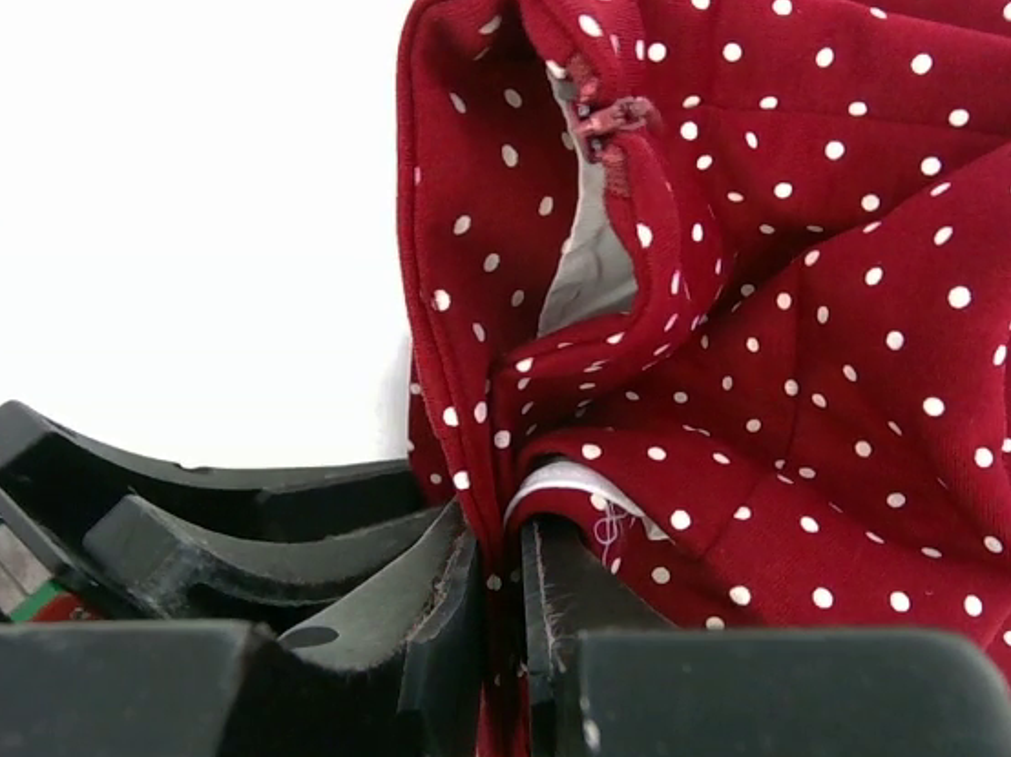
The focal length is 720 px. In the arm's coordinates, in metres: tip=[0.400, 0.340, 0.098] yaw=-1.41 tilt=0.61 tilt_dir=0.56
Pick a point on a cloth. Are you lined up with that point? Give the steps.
Cloth: at (827, 414)
Spot straight below the gripper: (573, 405)
Gap right in the picture ≈ 0.063 m
Gap up in the picture ≈ 0.014 m
Picture right, in the arm's axes = (cos(yaw), sin(yaw)) = (cos(-1.41), sin(-1.41)) = (0.160, -0.987)
Picture up, in the arm's axes = (-sin(yaw), cos(yaw)) = (0.987, 0.160)
Move = gap right * picture right + gap up * picture up = 0.063 * (0.160, -0.987) + 0.014 * (0.987, 0.160) = (0.024, -0.060) m
Target = tip + move = (0.400, 0.340) + (0.024, -0.060) = (0.424, 0.280) m
Length of the move = sqrt(0.024^2 + (-0.060)^2) = 0.065 m
Lined up (within 0.02 m)? 0.065 >= 0.02, so no
